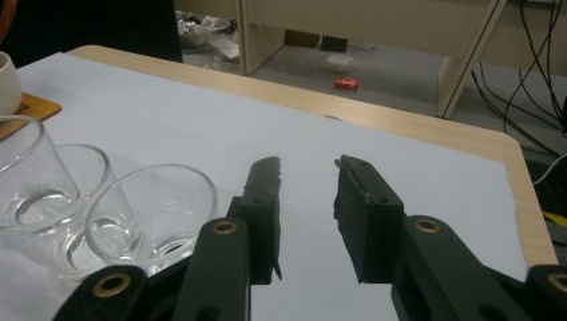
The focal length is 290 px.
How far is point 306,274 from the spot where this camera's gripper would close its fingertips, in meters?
0.143

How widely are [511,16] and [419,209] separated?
137.8cm

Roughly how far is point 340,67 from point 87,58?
1.645m

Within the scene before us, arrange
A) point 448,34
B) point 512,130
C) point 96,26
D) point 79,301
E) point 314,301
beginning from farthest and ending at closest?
point 512,130 > point 448,34 > point 96,26 > point 314,301 > point 79,301

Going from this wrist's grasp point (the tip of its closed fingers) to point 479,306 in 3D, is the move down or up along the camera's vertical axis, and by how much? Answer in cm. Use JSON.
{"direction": "down", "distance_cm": 1.7}

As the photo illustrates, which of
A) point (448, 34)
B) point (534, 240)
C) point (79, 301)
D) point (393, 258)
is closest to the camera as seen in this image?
point (79, 301)

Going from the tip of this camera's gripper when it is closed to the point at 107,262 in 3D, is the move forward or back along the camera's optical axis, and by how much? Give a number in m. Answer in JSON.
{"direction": "forward", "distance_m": 0.035}

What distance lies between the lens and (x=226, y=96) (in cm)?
42.0

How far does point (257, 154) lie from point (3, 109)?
0.304 meters

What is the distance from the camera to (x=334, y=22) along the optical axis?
1.494 m

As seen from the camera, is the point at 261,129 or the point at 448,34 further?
the point at 448,34

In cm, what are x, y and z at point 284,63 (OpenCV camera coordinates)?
(0.4, -68.2, 203.1)

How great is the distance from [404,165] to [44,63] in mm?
591

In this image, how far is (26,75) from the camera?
0.458 metres

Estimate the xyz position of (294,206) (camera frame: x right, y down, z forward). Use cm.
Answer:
(1.1, 4.4, 27.8)

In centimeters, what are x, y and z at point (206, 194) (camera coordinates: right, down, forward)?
(-5.0, 2.2, 18.8)

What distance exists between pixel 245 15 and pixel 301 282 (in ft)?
5.606

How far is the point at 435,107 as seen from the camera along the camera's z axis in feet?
5.492

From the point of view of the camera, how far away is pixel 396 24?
1.395m

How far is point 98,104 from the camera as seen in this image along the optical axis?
0.401 meters

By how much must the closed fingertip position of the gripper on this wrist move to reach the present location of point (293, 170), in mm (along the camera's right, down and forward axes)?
(2, 4, 200)

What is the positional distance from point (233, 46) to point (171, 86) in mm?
1760

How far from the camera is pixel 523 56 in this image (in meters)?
1.256

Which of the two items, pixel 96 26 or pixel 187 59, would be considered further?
pixel 187 59

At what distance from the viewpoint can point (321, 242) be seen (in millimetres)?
250

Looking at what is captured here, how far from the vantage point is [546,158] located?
4.450 ft
